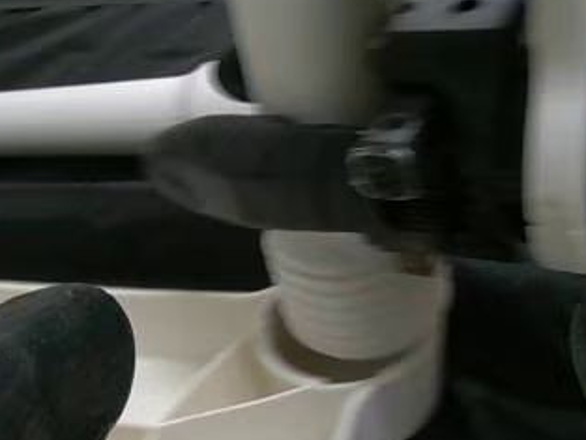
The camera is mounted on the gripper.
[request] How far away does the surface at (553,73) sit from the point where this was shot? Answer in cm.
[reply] The depth is 13 centimetres.
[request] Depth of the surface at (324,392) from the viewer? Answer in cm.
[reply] That's 24 centimetres.
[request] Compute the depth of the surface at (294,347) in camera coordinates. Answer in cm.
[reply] The depth is 26 centimetres.
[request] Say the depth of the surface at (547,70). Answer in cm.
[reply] It's roughly 13 centimetres from the lens.
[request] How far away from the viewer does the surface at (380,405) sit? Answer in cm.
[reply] About 24 centimetres from the camera.
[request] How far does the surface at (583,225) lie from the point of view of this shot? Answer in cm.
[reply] About 13 centimetres from the camera.
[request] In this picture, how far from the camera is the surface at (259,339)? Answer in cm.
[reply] It's roughly 26 centimetres from the lens.
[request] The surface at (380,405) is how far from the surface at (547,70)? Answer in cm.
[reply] The distance is about 14 centimetres.
